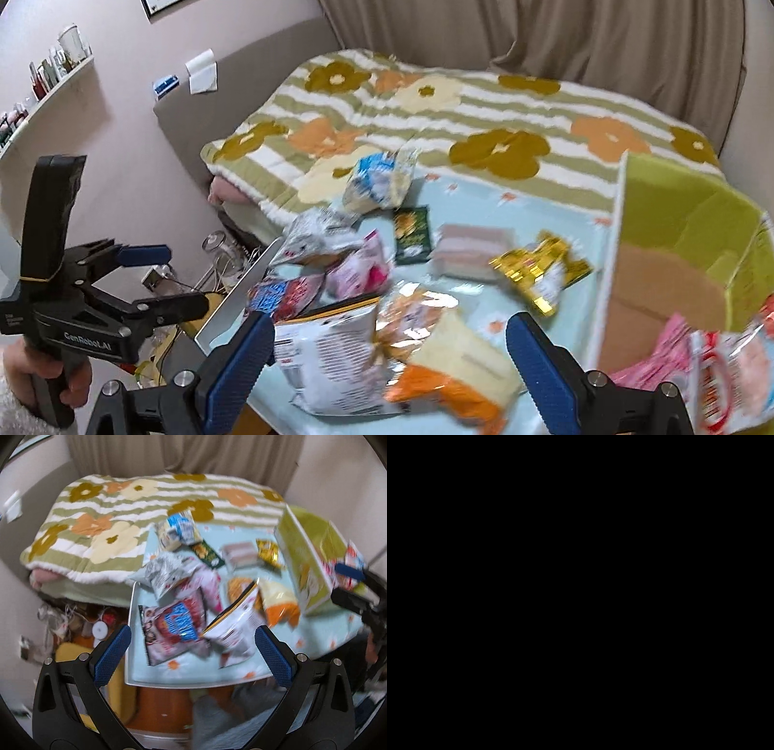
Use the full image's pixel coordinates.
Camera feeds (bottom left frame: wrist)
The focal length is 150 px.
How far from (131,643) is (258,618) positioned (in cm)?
23.9

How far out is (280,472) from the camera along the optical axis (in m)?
1.02

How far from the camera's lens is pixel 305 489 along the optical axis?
34.80 inches

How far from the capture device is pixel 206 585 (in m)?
0.29

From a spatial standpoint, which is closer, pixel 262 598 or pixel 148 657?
pixel 148 657

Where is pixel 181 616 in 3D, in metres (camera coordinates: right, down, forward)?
(-0.020, 0.055, 0.240)

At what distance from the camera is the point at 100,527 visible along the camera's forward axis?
0.68 meters

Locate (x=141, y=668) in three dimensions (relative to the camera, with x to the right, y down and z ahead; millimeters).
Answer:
(-101, 163, 242)

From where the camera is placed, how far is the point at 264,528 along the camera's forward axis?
0.79m

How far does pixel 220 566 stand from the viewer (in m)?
0.38

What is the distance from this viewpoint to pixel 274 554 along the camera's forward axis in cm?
35.8

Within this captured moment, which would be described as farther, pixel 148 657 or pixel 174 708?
pixel 174 708

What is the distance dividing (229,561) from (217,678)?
0.893 feet

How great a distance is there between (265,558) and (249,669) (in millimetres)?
275

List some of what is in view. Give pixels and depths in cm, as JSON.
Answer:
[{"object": "light blue flowered cloth", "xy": [208, 673], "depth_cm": 24.9}, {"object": "orange floor", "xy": [157, 709], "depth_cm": 71.9}, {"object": "flowered striped quilt", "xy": [109, 515], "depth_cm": 76.3}, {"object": "green cardboard box", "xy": [312, 561], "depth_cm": 27.7}, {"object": "red-and-blue bag", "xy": [176, 626], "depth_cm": 23.2}, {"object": "white bag", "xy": [237, 629], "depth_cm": 20.8}]

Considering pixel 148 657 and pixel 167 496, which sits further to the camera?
pixel 167 496

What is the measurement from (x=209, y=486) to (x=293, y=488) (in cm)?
93.6

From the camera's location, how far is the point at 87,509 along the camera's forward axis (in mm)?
712
